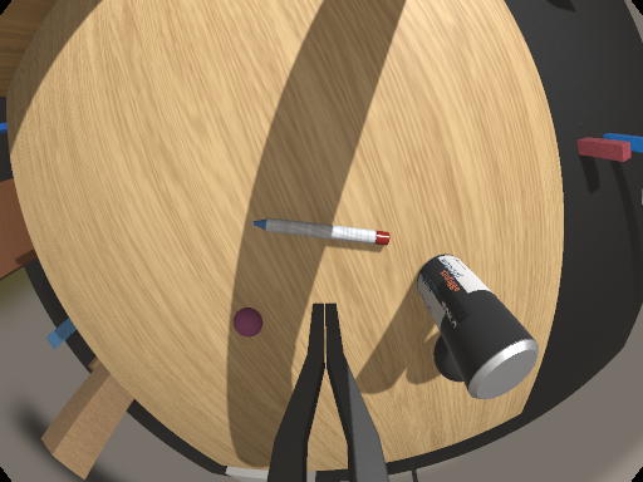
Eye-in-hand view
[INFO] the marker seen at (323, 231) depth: 204mm
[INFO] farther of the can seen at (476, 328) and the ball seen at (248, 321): the ball
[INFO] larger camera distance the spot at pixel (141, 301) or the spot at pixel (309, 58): the spot at pixel (141, 301)
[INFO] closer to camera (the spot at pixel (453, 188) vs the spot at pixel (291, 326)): the spot at pixel (453, 188)
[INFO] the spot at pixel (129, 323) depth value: 283mm
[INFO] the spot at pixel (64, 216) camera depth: 228mm
